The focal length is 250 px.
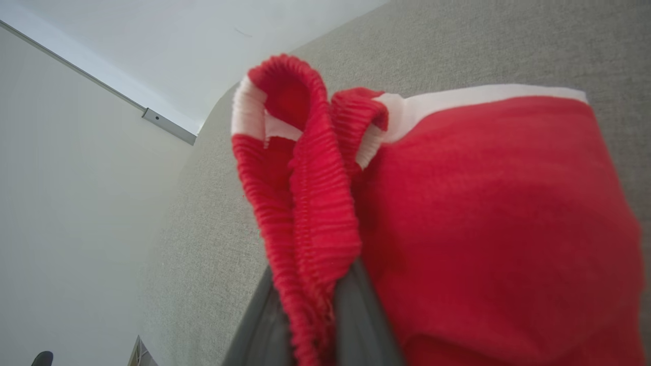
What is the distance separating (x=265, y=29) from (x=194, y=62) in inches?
9.40

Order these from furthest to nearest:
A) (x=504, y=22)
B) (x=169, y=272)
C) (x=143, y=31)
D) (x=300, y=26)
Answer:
(x=143, y=31) > (x=300, y=26) > (x=169, y=272) > (x=504, y=22)

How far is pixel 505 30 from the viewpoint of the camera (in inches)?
6.44

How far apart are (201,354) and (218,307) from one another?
33mm

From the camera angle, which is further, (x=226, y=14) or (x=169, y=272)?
(x=226, y=14)

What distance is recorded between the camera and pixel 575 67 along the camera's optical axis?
0.125 metres

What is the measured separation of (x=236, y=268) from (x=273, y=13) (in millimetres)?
436

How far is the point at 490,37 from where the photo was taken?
16.7 centimetres

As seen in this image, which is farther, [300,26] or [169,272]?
[300,26]

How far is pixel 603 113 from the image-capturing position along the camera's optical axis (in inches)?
4.23

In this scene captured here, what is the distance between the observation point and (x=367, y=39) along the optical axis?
253 millimetres

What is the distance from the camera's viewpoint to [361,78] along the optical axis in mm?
217

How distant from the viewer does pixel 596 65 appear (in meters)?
0.119

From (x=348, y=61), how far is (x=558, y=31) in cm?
16.0

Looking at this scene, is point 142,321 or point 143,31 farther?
point 143,31

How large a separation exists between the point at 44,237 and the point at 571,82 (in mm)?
998

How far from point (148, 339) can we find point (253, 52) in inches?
20.11

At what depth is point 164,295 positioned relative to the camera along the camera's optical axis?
0.224m

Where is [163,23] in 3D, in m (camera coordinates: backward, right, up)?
(-0.514, -0.341, 0.334)

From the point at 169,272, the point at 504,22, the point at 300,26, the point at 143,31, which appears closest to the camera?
the point at 504,22

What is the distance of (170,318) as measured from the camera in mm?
207

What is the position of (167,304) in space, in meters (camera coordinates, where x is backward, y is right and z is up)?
(-0.216, -0.138, -0.109)

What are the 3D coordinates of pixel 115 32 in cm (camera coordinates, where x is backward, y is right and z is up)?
(-57.3, -49.8, 35.6)
